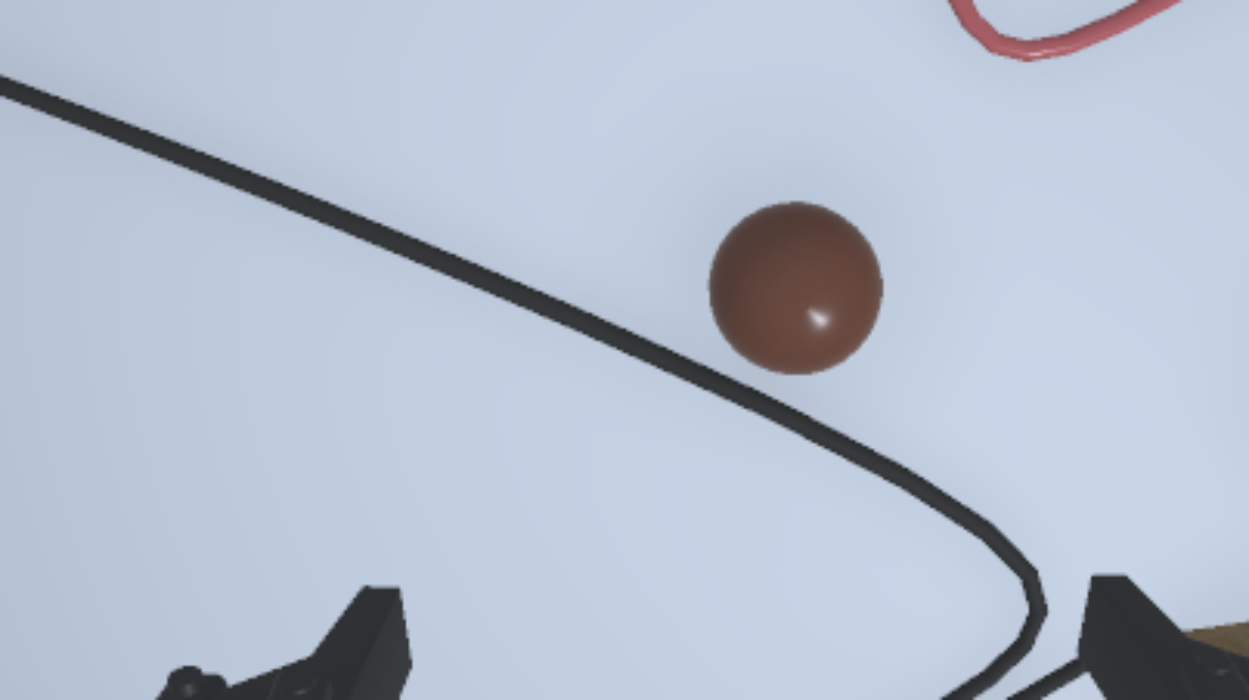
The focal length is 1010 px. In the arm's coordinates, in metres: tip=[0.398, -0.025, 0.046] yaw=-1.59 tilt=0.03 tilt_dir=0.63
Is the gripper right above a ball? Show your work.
Ball: at (794, 289)
Where the gripper would land: (727, 390)
Offset right in the image ≈ 0.013 m
Offset up in the image ≈ 0.032 m
Image right, in the arm's axes = (cos(yaw), sin(yaw)) = (cos(-1.59), sin(-1.59)) = (-0.019, -1.000)
Image up, in the arm's axes = (-sin(yaw), cos(yaw)) = (1.000, -0.019)
Move = offset right · image right + offset up · image up = 0.013 · (-0.019, -1.000) + 0.032 · (1.000, -0.019) = (0.032, -0.014) m
New position = tip + move = (0.398, -0.025) + (0.032, -0.014) = (0.430, -0.039) m
Distance to move = √(0.032² + (-0.014)²) = 0.035 m
Lined up (within 0.02 m)? 0.035 ≥ 0.02, so no
